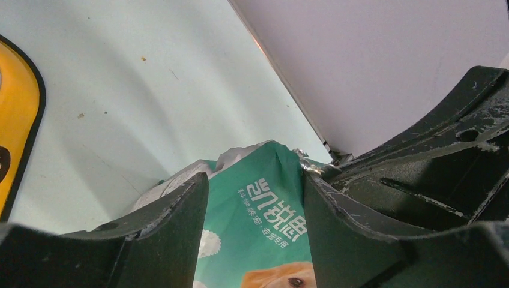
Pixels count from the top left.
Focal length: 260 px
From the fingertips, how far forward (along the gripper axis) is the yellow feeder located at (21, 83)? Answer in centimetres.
Approximately 20.3 centimetres.
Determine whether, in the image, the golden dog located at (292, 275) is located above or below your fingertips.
The golden dog located at (292, 275) appears below the fingertips in the image.
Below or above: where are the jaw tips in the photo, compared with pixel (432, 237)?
In the photo, the jaw tips are above pixel (432, 237).
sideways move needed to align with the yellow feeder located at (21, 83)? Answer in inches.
Probably 12.3 inches left.
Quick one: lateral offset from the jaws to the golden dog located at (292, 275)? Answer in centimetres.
Looks like 2.9 centimetres right.
